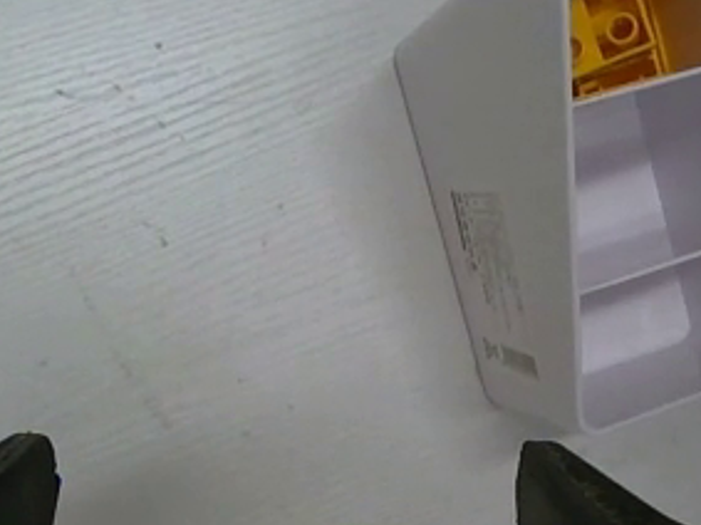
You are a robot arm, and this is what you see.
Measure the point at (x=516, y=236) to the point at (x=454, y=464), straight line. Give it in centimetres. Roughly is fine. 10 centimetres
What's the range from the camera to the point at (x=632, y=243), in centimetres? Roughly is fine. 38 centimetres
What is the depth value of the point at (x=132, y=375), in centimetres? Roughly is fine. 33 centimetres
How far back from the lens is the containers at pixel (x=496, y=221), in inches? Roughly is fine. 12 inches
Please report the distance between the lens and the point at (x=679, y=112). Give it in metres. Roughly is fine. 0.36 metres
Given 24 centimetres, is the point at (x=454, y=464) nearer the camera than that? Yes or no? no
